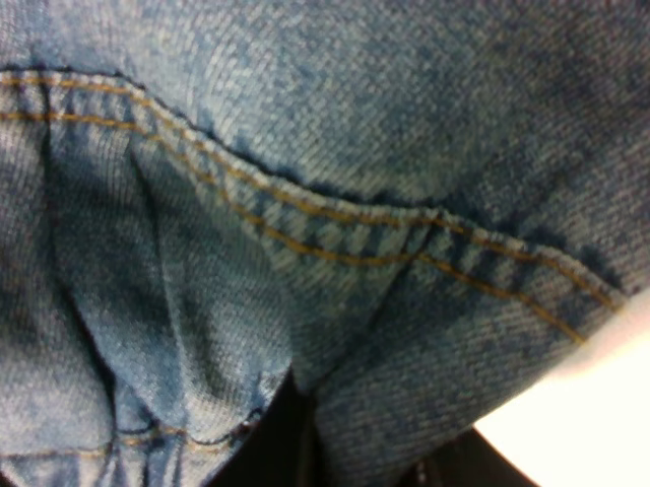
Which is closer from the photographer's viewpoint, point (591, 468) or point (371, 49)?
point (371, 49)

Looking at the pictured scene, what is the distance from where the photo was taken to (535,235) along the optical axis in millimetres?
88

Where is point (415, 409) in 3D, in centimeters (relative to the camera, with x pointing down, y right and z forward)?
(2.1, 1.1, 7.9)

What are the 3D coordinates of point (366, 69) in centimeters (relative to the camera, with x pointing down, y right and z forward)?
(-2.2, 0.5, 8.0)

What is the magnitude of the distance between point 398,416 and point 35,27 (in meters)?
0.08

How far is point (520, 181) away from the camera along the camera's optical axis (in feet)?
0.28

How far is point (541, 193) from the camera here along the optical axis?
0.09 meters

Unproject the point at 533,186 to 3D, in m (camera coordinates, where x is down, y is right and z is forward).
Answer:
(-0.008, 0.029, 0.087)

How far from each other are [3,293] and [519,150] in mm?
88

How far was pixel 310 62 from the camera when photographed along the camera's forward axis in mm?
80

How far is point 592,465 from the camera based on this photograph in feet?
0.38

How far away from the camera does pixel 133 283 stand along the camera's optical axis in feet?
0.36

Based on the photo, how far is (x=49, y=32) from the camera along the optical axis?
0.307ft

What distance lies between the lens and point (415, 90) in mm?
81

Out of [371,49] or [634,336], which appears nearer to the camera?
[371,49]

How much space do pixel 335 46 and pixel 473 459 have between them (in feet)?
0.17

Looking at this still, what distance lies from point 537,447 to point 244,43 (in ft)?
0.29

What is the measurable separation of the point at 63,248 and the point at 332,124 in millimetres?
56

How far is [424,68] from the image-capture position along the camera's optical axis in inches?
3.15
